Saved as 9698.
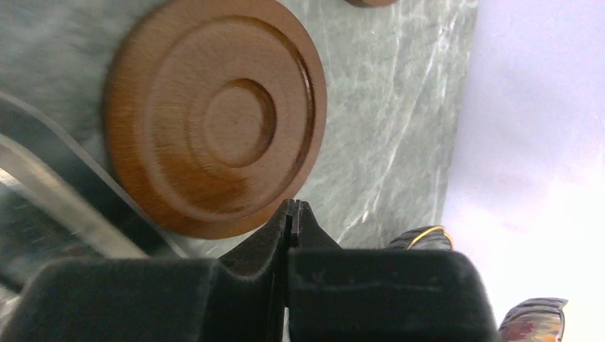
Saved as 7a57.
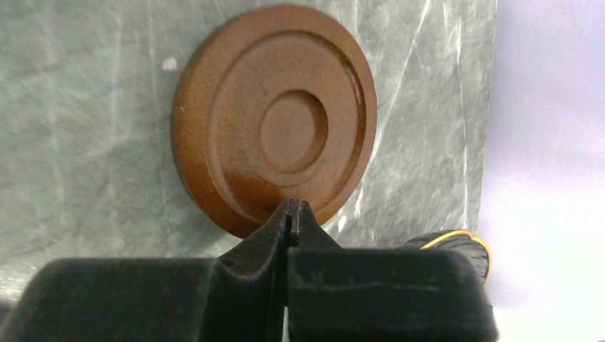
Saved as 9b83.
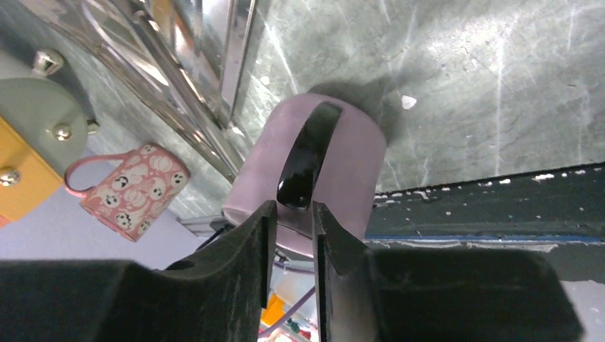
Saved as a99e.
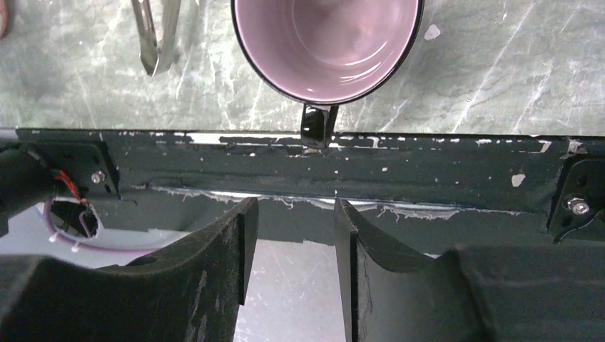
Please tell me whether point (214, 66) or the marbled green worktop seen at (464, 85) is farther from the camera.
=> point (214, 66)
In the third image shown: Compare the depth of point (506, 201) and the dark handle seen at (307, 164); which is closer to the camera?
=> the dark handle seen at (307, 164)
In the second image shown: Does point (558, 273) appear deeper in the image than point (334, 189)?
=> yes
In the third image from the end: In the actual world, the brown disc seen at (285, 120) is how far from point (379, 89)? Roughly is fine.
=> 7 cm
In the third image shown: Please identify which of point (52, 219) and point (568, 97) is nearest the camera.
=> point (568, 97)
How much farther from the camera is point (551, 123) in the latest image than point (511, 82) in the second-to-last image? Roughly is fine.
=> 7 cm
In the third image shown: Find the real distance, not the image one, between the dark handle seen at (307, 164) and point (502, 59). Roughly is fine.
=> 10 cm
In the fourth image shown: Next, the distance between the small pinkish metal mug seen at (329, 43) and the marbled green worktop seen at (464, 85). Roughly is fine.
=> 10 cm
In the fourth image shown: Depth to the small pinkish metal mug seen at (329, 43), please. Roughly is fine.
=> 23 cm
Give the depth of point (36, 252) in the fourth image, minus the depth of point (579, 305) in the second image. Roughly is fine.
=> 7 cm
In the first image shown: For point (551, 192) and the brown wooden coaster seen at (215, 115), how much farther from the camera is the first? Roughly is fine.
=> 25 cm
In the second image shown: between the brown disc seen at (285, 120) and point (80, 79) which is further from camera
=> the brown disc seen at (285, 120)
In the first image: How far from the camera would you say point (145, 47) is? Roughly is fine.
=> 11 cm
